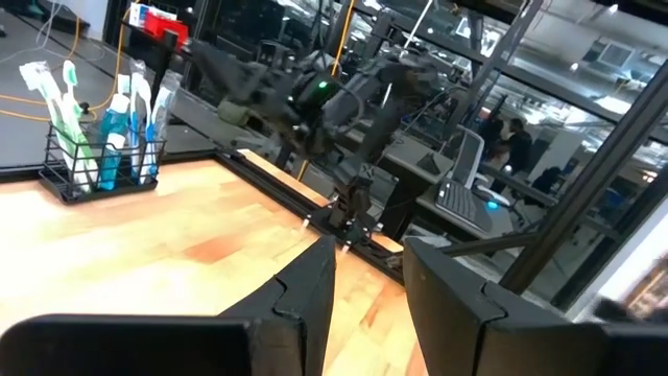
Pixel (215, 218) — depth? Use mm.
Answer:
638 millimetres.
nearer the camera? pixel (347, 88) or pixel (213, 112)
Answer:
Pixel (347, 88).
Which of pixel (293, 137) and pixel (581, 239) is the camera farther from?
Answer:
Pixel (581, 239).
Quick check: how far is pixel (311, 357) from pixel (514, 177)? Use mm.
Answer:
3800 millimetres.
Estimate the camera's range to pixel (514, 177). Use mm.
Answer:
3410 millimetres.
